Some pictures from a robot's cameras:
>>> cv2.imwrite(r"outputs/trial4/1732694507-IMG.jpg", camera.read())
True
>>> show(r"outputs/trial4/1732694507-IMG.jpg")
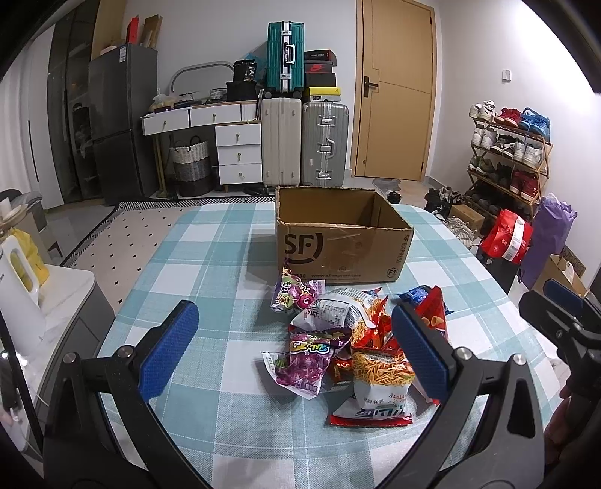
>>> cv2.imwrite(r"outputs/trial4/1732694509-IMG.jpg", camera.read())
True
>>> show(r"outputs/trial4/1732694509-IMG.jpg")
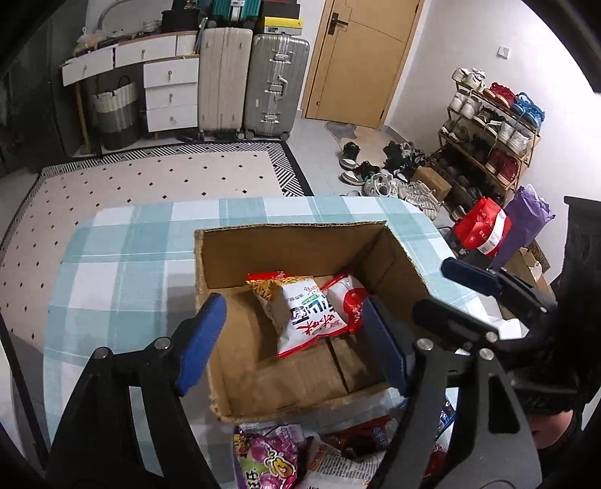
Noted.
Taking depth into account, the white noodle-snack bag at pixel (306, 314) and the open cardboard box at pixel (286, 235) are 7.5cm apart.
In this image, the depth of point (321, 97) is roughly 177.4cm.
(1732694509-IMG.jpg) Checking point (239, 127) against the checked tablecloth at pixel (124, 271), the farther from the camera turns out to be point (239, 127).
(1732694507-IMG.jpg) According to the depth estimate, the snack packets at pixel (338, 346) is 20.6cm from the camera.
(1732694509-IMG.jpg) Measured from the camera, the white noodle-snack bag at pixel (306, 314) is 20.2cm away.
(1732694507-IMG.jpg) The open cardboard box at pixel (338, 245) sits 31.5cm from the camera.
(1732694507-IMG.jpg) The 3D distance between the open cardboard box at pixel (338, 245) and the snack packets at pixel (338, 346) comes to 14.6cm.
